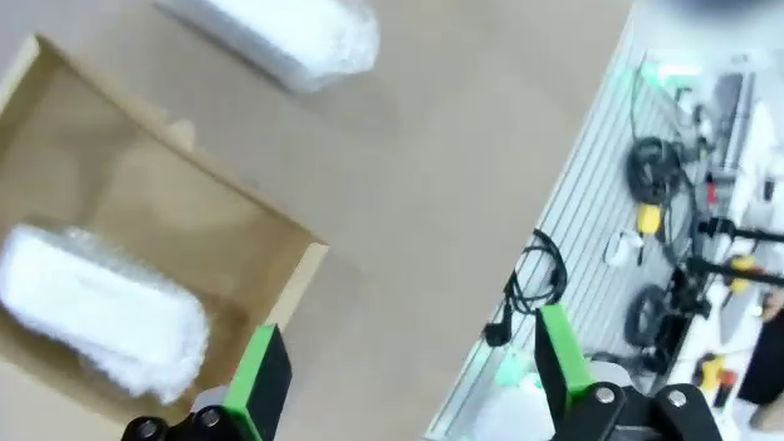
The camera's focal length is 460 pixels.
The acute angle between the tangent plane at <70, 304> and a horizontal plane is 17°.
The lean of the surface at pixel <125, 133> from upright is 88°.
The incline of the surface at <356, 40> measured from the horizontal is 4°.
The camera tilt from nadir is 29°.
